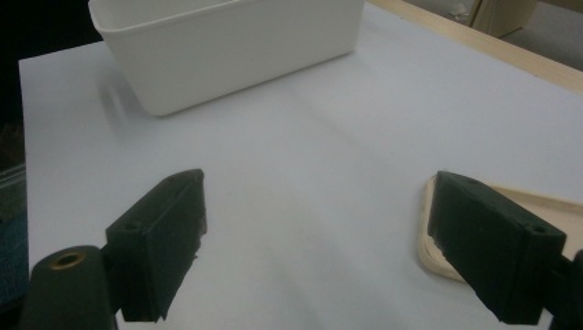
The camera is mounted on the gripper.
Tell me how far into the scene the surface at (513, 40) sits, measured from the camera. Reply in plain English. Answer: The camera depth at the surface at (513, 40) is 172.9 cm.
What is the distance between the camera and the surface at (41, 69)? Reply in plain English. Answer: The surface at (41, 69) sits 37.8 cm from the camera.
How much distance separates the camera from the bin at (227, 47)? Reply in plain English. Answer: By my estimate, the bin at (227, 47) is 28.5 cm from the camera.
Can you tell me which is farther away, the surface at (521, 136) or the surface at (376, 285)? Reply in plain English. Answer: Depth comparison of the surface at (521, 136) and the surface at (376, 285): the farther is the surface at (521, 136).
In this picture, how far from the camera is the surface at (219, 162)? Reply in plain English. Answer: From the lens, the surface at (219, 162) is about 26.2 cm away.
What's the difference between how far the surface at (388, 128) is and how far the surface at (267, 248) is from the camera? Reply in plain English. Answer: The depth gap between the surface at (267, 248) and the farther surface at (388, 128) is 7.2 cm.
